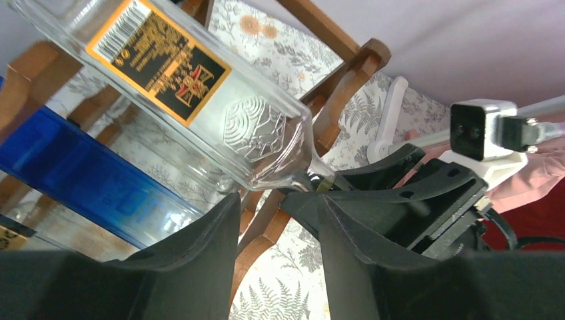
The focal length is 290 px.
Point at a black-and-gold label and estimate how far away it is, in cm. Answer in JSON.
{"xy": [146, 49], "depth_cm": 16.9}
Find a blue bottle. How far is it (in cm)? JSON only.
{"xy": [53, 157], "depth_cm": 24.5}
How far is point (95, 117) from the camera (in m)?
0.31
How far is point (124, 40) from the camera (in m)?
0.17
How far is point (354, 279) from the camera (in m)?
0.07
